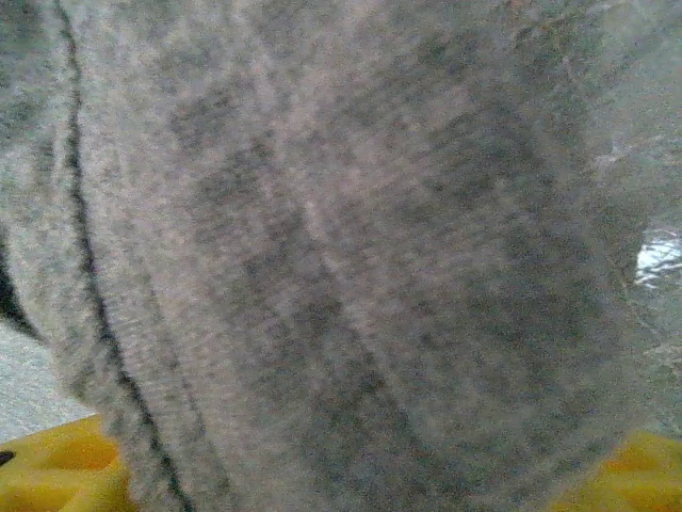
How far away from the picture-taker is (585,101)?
0.226 feet

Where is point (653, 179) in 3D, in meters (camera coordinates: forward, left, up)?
(0.070, -0.053, 0.012)

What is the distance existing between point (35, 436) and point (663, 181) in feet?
0.37

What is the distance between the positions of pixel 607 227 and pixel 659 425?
4.7cm

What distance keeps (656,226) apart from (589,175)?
15 millimetres

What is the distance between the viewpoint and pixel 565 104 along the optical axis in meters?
0.07

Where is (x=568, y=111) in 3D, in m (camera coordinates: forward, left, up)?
(0.070, -0.038, 0.024)

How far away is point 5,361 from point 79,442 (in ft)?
0.40

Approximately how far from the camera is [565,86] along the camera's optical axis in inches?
2.72

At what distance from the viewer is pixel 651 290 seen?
77 millimetres

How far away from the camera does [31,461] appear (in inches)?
2.44

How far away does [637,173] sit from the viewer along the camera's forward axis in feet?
0.23

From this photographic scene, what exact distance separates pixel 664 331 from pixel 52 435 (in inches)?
4.41

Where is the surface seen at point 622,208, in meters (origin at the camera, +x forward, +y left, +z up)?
(0.073, -0.049, 0.008)

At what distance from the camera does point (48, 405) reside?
0.533ft

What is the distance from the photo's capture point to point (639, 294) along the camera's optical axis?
7.8 cm

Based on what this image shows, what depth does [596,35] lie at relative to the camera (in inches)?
2.56
